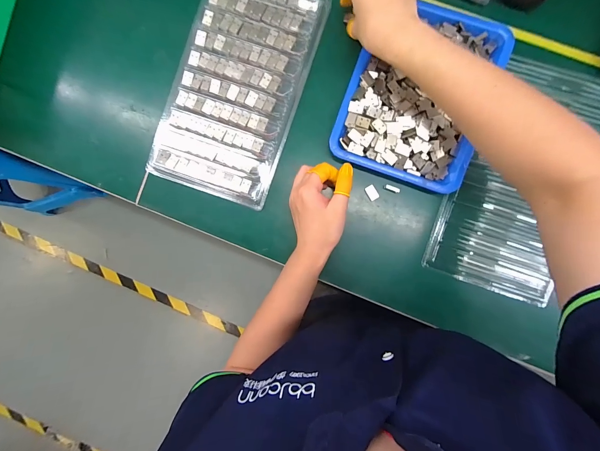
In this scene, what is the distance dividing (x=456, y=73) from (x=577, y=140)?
0.374 ft

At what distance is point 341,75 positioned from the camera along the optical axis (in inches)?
15.49

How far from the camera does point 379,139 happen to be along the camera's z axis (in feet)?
1.178

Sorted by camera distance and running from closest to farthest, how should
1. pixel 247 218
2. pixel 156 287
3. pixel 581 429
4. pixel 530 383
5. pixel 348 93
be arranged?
1. pixel 581 429
2. pixel 530 383
3. pixel 348 93
4. pixel 247 218
5. pixel 156 287

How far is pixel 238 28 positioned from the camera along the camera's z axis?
0.383m

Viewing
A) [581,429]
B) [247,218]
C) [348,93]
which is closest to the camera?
[581,429]

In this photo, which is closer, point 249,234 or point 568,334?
point 568,334

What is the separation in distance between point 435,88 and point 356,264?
228 mm

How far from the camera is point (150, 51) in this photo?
1.386 feet

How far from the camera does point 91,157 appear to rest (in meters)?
0.413

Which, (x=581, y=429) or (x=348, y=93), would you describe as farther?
(x=348, y=93)

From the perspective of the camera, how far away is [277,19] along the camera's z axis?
37.8 centimetres

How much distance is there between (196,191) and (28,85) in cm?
34.2

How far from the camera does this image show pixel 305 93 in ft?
1.283

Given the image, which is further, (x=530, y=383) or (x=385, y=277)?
(x=385, y=277)

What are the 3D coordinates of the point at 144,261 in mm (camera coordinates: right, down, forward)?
(-626, 146, 1158)

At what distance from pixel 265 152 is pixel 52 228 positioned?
133.9cm

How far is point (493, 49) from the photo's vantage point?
36.1 cm

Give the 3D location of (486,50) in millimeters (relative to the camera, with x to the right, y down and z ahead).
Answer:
(235, -219, 361)

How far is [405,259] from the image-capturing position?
39.0 centimetres

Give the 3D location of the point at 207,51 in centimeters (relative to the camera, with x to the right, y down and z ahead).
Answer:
(-12.3, -23.2, 38.4)

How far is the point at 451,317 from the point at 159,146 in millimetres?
450

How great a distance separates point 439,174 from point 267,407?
12.96 inches
